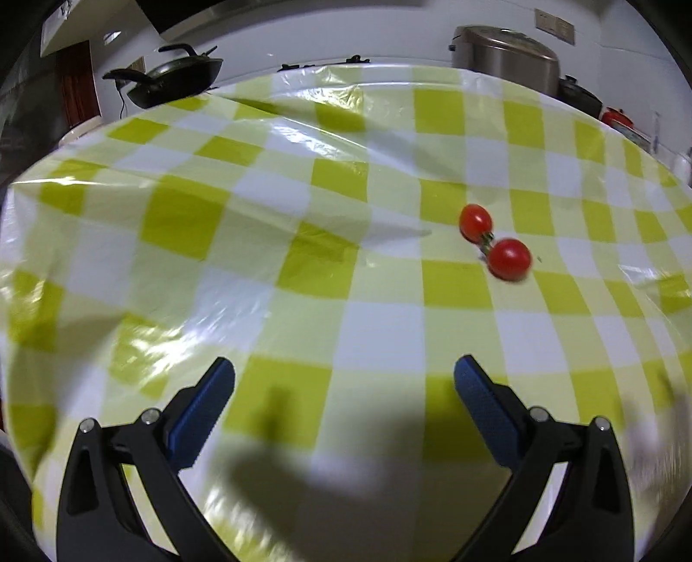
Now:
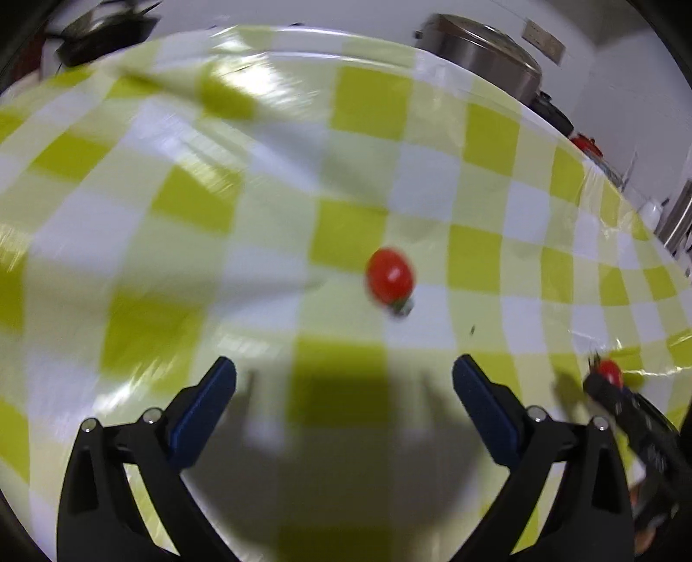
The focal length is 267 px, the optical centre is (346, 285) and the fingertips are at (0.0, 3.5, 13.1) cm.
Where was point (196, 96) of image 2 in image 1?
[312, 116]
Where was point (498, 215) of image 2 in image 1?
[543, 179]
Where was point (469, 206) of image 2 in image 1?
[520, 175]
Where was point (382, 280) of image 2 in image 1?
[471, 221]
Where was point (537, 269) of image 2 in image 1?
[581, 217]
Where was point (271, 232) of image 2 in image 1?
[394, 200]
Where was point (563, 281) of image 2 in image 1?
[605, 226]
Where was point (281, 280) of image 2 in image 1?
[405, 226]
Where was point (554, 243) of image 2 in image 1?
[590, 196]
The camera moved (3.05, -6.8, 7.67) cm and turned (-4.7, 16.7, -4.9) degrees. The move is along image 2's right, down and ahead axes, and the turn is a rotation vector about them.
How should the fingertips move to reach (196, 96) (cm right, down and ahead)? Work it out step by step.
Match in image 1: (312, 116)
Lens distortion: too large to triangulate
Depth by eye ≈ 14.8 cm
Right of the camera ≈ -12.0 cm
Down from the camera ≈ -15.1 cm
Offset = (right, down, depth) - fingertips = (-12.0, -15.1, 14.8) - (0.0, 3.5, 13.1) = (-12.0, -18.6, 1.7) cm
Between the fingers? no
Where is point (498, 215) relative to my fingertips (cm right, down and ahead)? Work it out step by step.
Match in image 1: (543, 179)
Lens distortion: too large to triangulate
Depth by eye ≈ 20.6 cm
Right of the camera ≈ 13.7 cm
Down from the camera ≈ -6.2 cm
Offset = (right, down, depth) - fingertips = (13.7, -6.2, 20.6) - (0.0, 3.5, 13.1) = (13.7, -9.7, 7.5) cm
Between the fingers? no
